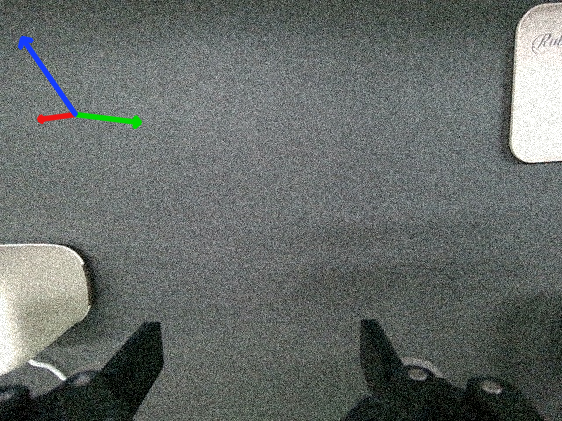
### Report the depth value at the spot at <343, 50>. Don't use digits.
Forty-nine centimetres.

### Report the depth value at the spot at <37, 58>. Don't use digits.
Forty-nine centimetres.

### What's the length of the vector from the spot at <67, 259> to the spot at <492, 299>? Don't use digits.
Sixty-eight centimetres.

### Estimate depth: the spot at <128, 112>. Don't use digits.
Fifty centimetres.

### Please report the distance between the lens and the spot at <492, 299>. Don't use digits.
Fifty-six centimetres.

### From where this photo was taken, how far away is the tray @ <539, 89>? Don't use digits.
Fifty centimetres.

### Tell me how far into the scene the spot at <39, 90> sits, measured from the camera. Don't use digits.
Fifty centimetres.

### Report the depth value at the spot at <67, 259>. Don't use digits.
Fifty-two centimetres.

